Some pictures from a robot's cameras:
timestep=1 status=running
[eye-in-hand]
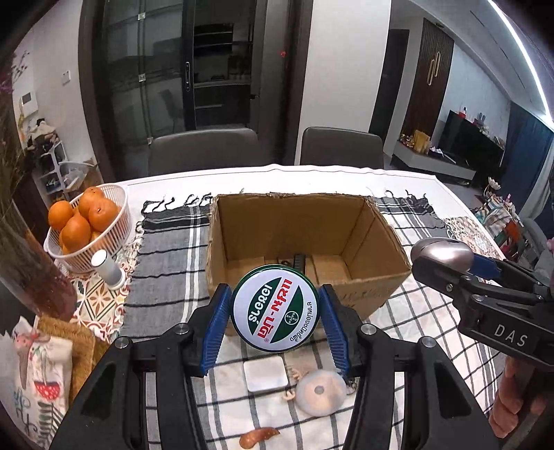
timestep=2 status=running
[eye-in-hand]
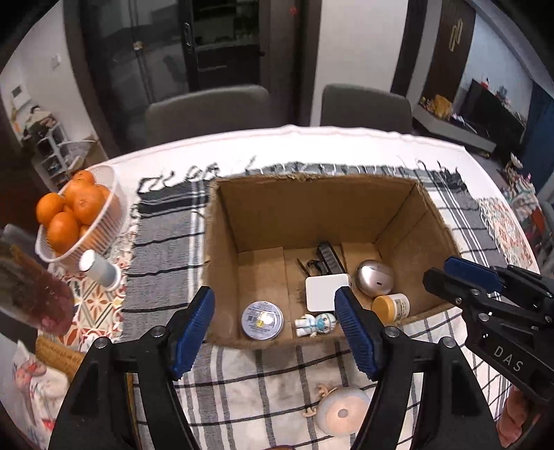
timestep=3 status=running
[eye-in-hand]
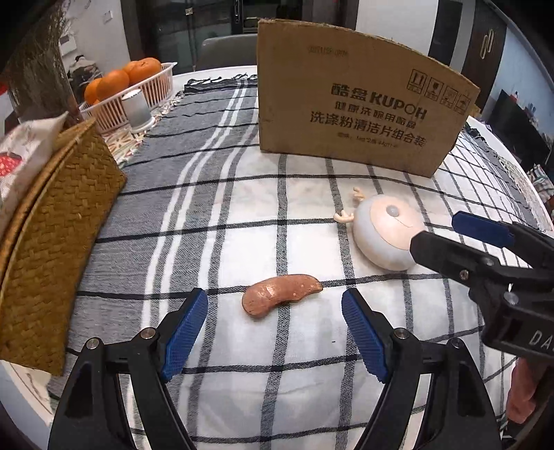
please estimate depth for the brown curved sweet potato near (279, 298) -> roughly 5.4 in
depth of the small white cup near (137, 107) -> roughly 9.8 in
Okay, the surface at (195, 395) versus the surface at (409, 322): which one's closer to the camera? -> the surface at (195, 395)
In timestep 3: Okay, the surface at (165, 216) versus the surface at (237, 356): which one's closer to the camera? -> the surface at (237, 356)
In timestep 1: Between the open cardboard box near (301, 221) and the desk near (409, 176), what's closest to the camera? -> the open cardboard box
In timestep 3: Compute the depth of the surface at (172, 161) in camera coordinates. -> roughly 8.9 in
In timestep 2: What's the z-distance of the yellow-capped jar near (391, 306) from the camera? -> roughly 8.9 in
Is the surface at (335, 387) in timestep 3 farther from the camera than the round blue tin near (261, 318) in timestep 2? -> no
